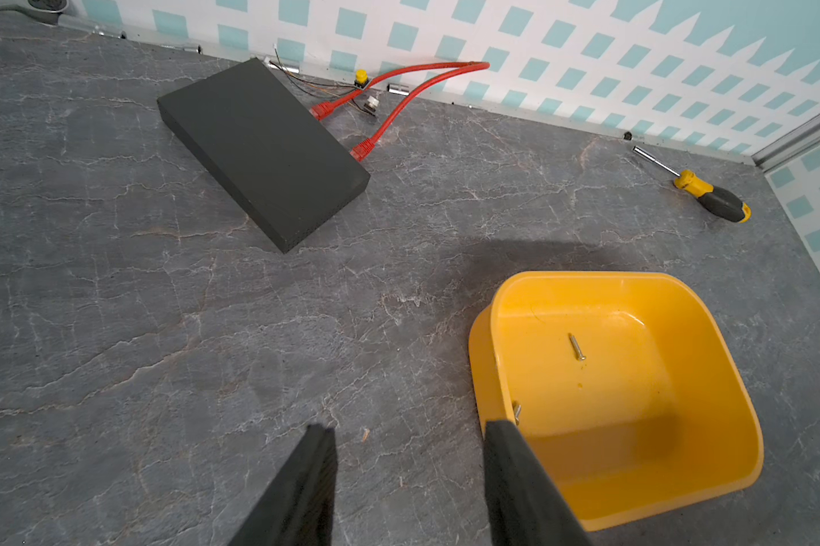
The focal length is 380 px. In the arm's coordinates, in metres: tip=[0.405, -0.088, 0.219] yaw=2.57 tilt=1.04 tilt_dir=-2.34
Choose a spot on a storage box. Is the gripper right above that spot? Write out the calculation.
Storage box: at (593, 278)
Where the gripper would land: (310, 466)
Offset right in the image ≈ 0.222 m
Offset up in the image ≈ 0.135 m
Image right, in the arm's axes = (cos(yaw), sin(yaw)) = (cos(2.57), sin(2.57)) = (-0.841, 0.541)
Image up, in the arm's axes = (-sin(yaw), cos(yaw)) = (-0.541, -0.841)
Move = offset right × image right + offset up × image up = 0.222 × (-0.841, 0.541) + 0.135 × (-0.541, -0.841) = (-0.260, 0.007) m
Target = tip + move = (0.405, -0.088) + (-0.260, 0.007) = (0.145, -0.081) m
Length of the move = √((-0.260)² + 0.007²) = 0.260 m
Lined up (within 0.02 m)? 0.260 ≥ 0.02, so no
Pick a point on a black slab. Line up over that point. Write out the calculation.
Black slab: at (266, 152)
Where the gripper would land: (310, 466)
Offset right in the image ≈ -0.067 m
Offset up in the image ≈ 0.216 m
Image right, in the arm's axes = (cos(yaw), sin(yaw)) = (cos(2.57), sin(2.57)) = (-0.841, 0.541)
Image up, in the arm's axes = (-sin(yaw), cos(yaw)) = (-0.541, -0.841)
Move = offset right × image right + offset up × image up = -0.067 × (-0.841, 0.541) + 0.216 × (-0.541, -0.841) = (-0.061, -0.218) m
Target = tip + move = (0.405, -0.088) + (-0.061, -0.218) = (0.344, -0.306) m
Length of the move = √((-0.061)² + (-0.218)²) = 0.226 m
Lined up before the move (within 0.02 m)? 0.226 ≥ 0.02, so no
